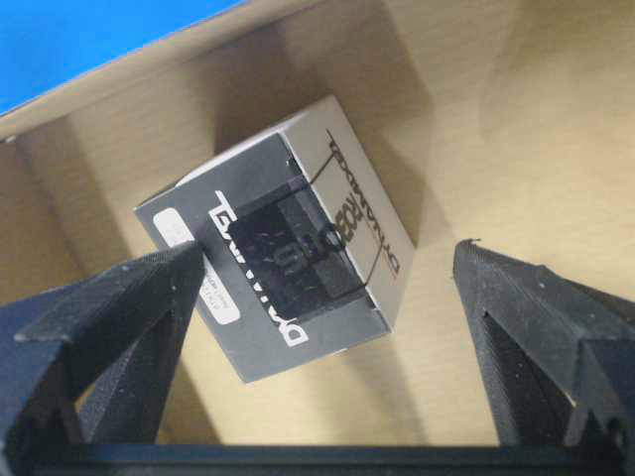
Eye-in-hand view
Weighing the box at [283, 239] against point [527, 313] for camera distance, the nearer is point [527, 313].
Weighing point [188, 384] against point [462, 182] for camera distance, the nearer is point [462, 182].
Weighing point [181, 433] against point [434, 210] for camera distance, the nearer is point [434, 210].
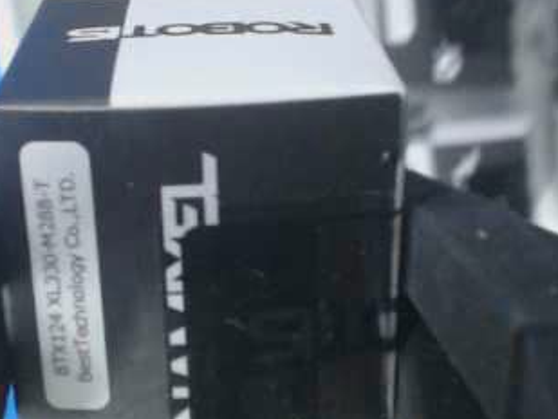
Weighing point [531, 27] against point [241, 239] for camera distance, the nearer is point [241, 239].
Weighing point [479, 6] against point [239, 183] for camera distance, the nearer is point [239, 183].
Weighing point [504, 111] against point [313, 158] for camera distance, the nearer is point [313, 158].
